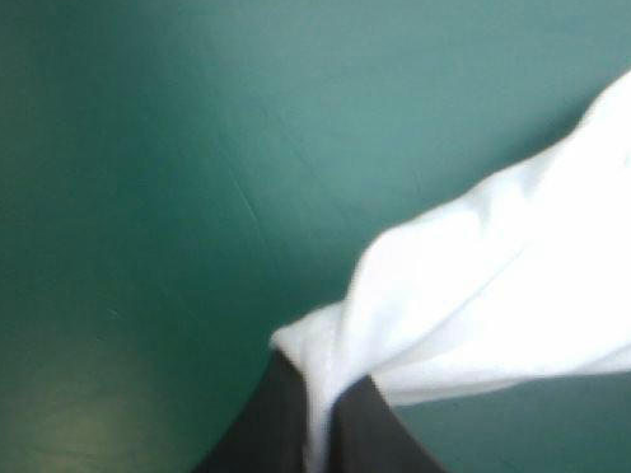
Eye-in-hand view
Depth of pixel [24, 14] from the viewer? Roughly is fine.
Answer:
~11 inches.
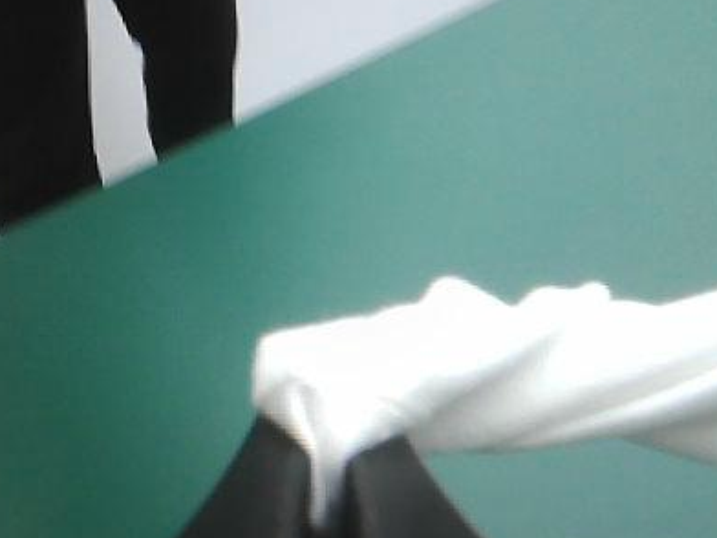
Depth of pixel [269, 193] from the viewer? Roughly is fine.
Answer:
~25 inches.
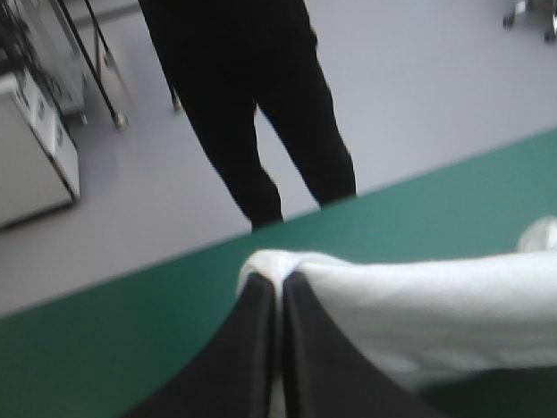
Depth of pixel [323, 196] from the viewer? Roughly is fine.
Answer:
~54 inches.
